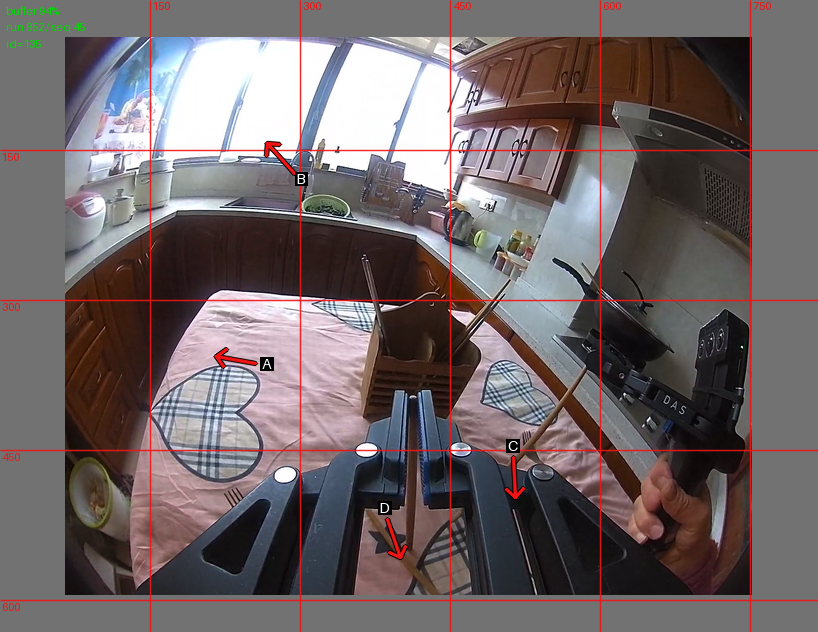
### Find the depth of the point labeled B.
~166.7 centimetres

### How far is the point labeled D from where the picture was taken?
~22.7 centimetres

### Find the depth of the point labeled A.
~38.7 centimetres

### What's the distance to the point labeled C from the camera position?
~6.0 centimetres

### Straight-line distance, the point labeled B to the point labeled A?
~233.9 centimetres

